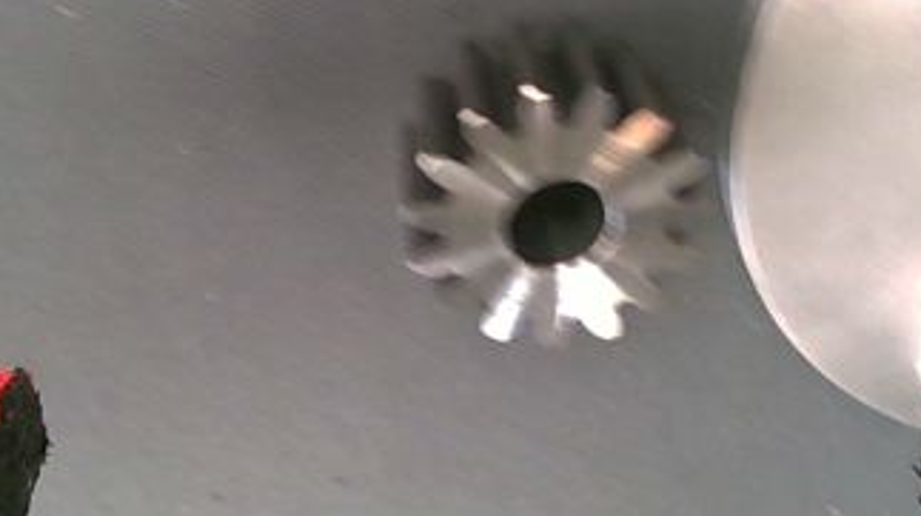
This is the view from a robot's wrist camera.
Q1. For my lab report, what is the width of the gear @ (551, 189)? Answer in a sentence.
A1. I'd put it at 0.038 m.

